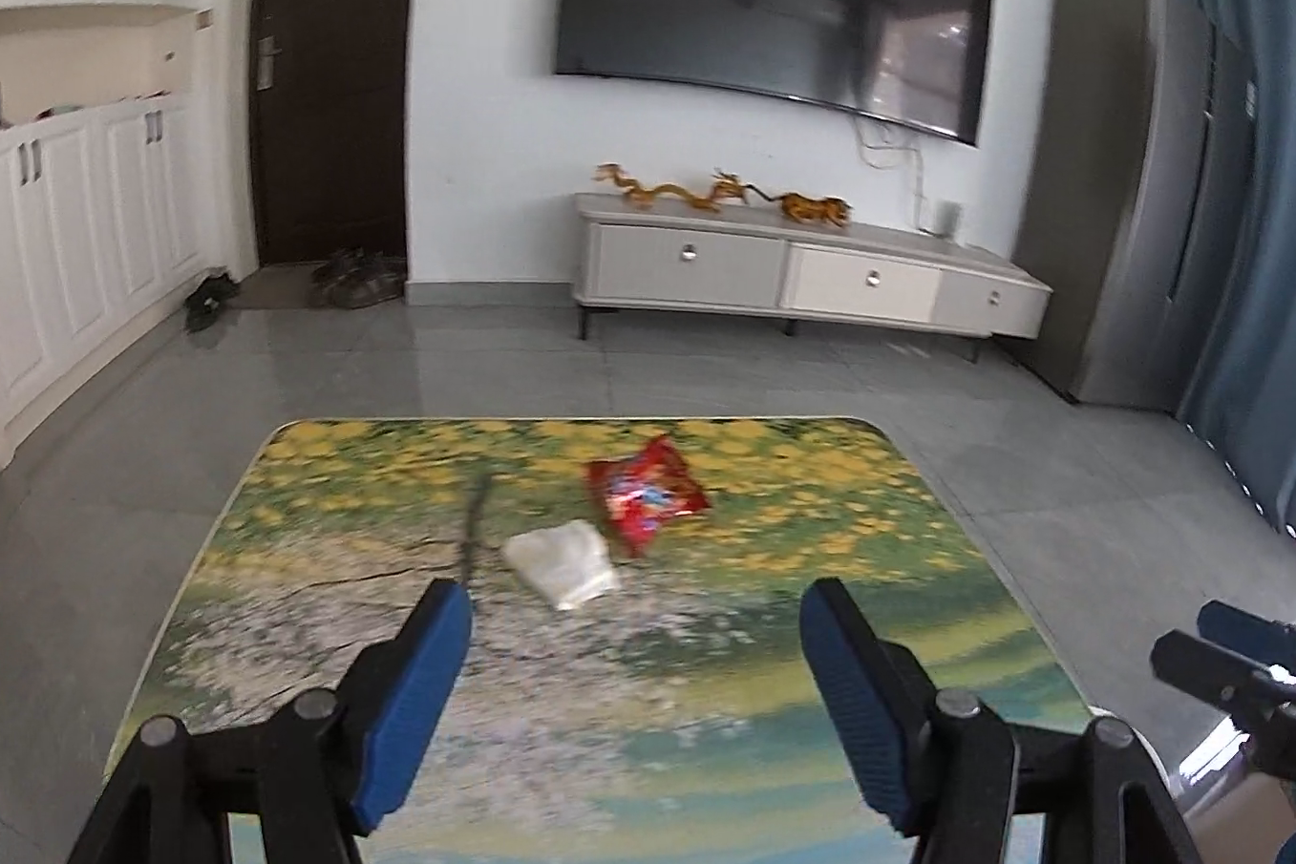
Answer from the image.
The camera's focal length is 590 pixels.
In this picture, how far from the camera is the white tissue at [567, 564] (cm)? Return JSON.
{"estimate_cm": 35.8}

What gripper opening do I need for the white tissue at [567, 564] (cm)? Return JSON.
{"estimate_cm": 5.7}

